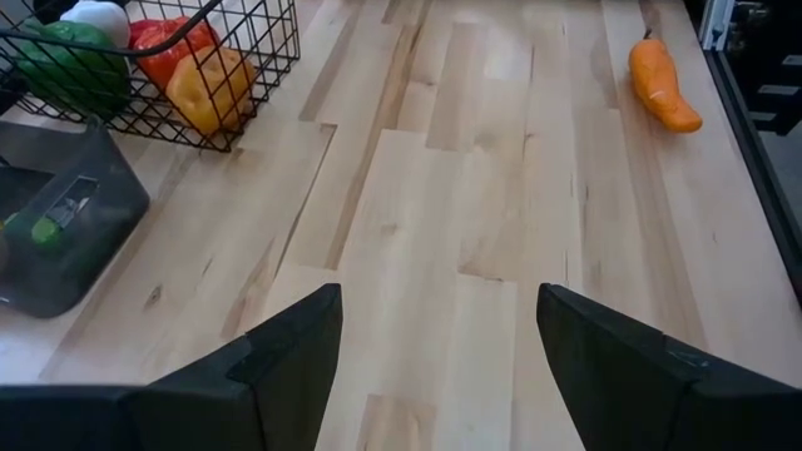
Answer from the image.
tool tip to the green pepper located at column 77, row 77, in tool frame
Answer in mm. Number only. Positive means left and up and forward.
[+308, +61, +290]
